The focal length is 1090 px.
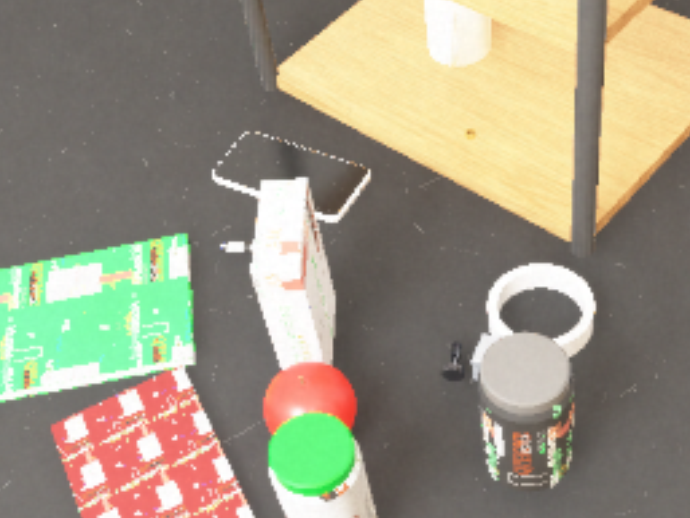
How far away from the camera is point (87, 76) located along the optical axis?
1288mm

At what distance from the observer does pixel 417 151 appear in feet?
3.641

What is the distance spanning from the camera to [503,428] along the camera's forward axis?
2.627ft

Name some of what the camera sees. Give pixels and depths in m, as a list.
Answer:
- book (151, 484): 0.912 m
- phone (293, 162): 1.135 m
- box (293, 275): 0.840 m
- jar (527, 411): 0.778 m

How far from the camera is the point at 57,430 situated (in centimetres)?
96.0

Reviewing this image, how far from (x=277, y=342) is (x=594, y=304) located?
28.8 cm

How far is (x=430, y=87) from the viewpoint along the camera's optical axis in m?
1.169

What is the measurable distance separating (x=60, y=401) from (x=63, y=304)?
10.4 centimetres

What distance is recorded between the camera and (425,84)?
117.3 cm

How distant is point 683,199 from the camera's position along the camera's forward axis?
1.041 metres

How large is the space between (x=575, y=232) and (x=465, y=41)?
0.277 m

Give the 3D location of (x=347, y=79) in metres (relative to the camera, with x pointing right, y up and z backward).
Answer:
(0.003, 0.196, -1.196)

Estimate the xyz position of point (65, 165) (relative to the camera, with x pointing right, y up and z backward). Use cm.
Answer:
(-30.5, 10.2, -119.4)

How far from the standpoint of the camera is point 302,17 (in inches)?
51.28
